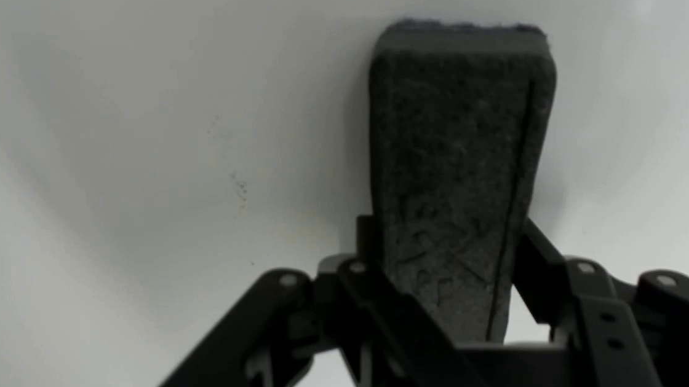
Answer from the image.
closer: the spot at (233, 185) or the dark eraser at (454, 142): dark eraser at (454, 142)
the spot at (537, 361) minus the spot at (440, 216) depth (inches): -2.0
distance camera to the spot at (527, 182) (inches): 5.1
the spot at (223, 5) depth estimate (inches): 6.1
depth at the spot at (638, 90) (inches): 5.7
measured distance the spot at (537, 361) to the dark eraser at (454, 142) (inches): 2.4
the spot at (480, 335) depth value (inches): 6.3
